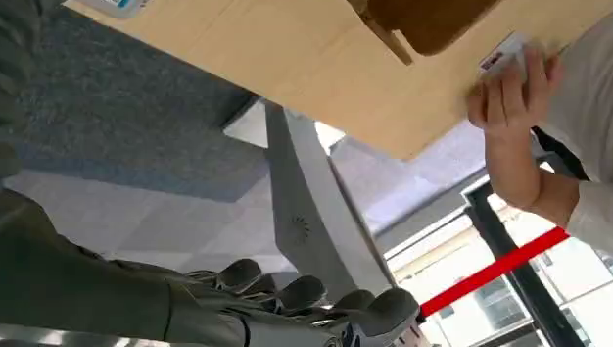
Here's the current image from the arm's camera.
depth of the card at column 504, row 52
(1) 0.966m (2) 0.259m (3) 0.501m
3
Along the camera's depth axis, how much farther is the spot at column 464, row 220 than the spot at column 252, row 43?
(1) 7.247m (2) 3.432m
2
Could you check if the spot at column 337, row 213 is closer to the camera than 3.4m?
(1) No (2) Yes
2
